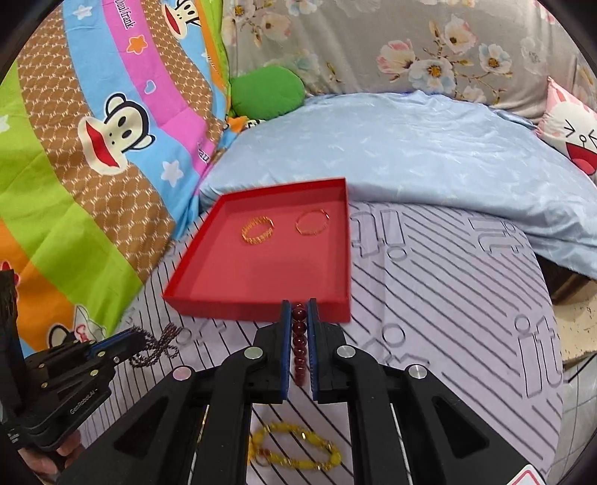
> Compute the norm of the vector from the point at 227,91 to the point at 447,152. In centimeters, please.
82.1
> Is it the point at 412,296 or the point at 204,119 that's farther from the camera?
point at 204,119
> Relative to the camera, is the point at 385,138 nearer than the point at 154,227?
nope
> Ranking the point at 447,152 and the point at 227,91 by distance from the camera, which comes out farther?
point at 227,91
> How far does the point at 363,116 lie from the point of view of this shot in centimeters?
65.1
